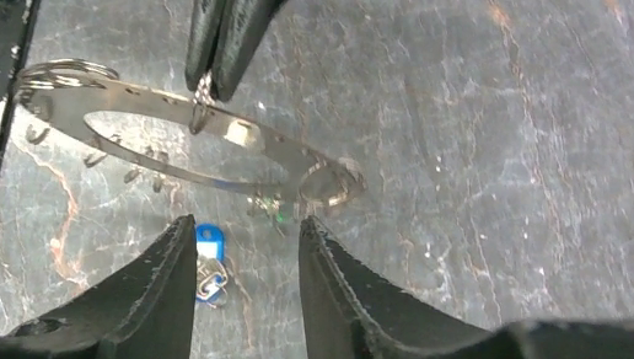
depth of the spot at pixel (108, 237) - 32.5 centimetres
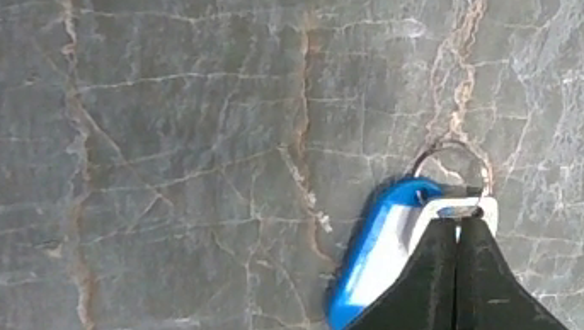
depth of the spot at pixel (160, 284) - 19.1 centimetres
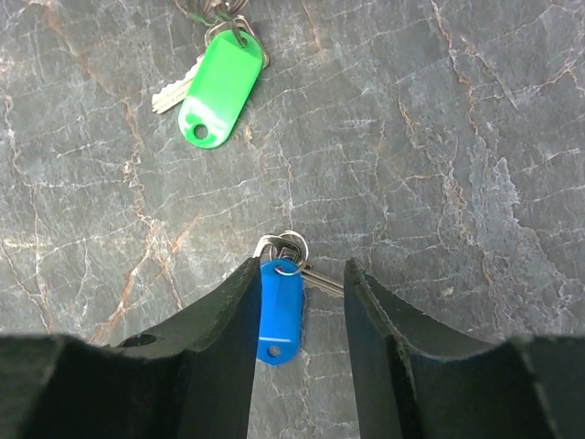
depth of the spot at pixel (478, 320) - 16.9 centimetres
